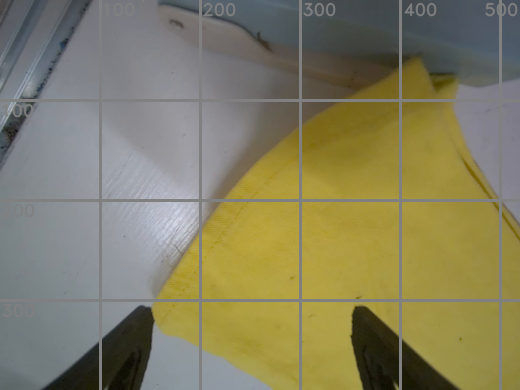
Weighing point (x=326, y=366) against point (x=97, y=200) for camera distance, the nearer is point (x=97, y=200).
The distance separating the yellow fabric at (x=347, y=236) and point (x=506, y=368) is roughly 19.3 cm.
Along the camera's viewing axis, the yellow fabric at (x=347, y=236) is 14.8 cm out.
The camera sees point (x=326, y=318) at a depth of 16.8 cm.
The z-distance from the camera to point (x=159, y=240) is 14.8 cm.
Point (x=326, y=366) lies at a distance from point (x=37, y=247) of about 23.4 cm.
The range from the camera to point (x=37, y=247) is 14.4 cm.
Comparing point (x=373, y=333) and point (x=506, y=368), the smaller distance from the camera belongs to point (x=373, y=333).
